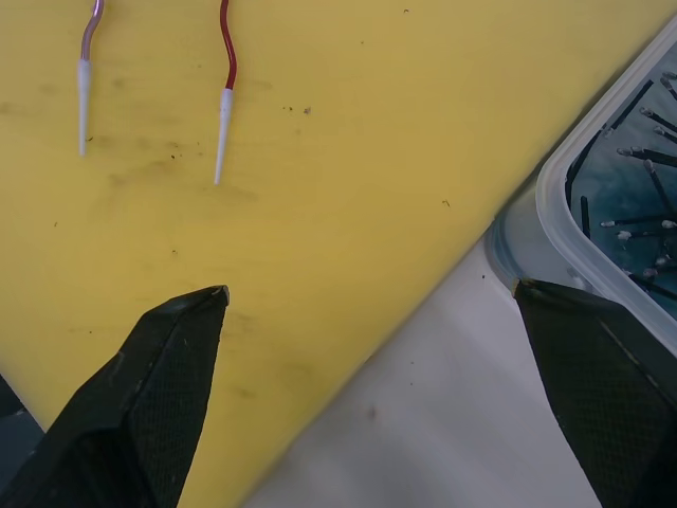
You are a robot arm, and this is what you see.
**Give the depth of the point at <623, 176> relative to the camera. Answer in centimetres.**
21.5 centimetres.

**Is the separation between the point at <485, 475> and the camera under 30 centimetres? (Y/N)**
Y.

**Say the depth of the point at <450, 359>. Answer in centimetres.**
18.8 centimetres.

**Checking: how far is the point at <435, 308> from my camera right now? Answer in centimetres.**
19.2 centimetres.

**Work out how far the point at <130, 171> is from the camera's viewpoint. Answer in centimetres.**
17.0 centimetres.

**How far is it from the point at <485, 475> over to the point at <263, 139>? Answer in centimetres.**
17.6 centimetres.

